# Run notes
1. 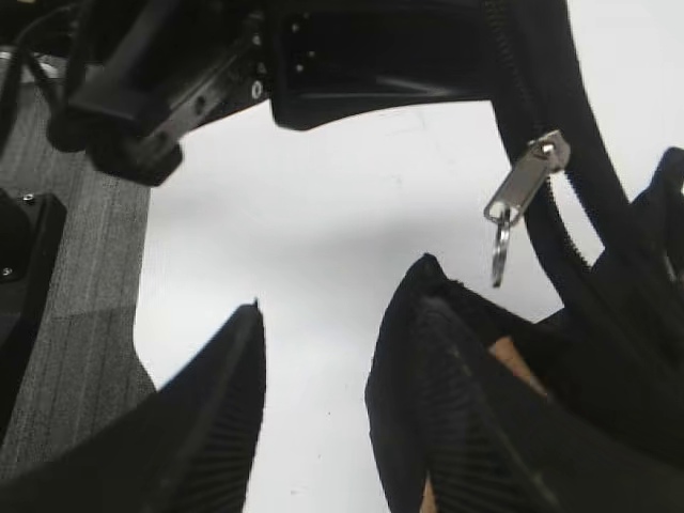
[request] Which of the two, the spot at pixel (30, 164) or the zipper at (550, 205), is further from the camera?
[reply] The spot at pixel (30, 164)
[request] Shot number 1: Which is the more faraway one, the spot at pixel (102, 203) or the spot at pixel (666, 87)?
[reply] The spot at pixel (102, 203)
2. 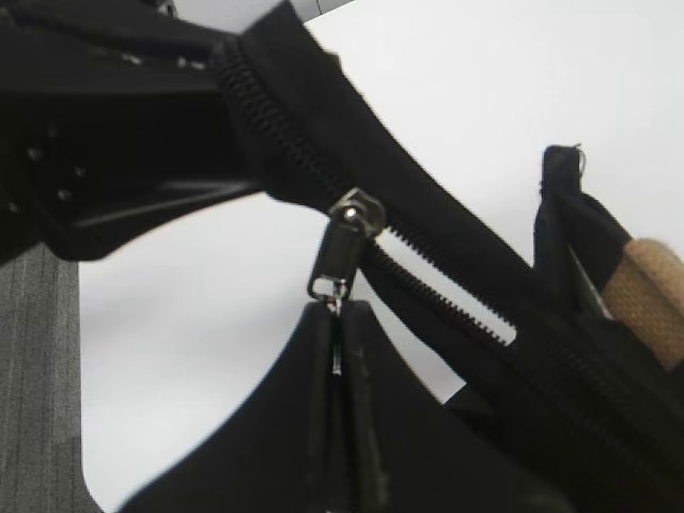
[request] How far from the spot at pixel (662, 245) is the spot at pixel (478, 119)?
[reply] Around 28.8 centimetres
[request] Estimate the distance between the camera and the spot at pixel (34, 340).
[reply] Around 133.7 centimetres
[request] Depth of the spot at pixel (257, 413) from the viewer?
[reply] Around 7.6 centimetres
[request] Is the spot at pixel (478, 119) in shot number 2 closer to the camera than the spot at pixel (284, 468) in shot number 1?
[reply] No
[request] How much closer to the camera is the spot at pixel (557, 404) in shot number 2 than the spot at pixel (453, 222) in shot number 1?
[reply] 26.5 centimetres
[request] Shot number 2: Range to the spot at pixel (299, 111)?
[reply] Around 10.1 centimetres
